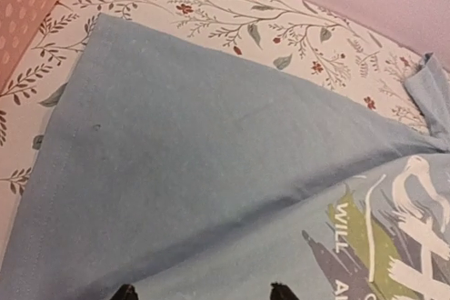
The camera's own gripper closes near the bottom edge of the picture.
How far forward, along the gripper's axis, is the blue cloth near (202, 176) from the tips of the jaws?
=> I'd say 11.4 cm.
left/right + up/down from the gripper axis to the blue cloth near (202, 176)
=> You'd move 0.1 cm to the left and 2.3 cm down.
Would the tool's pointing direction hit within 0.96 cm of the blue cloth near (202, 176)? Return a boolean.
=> false
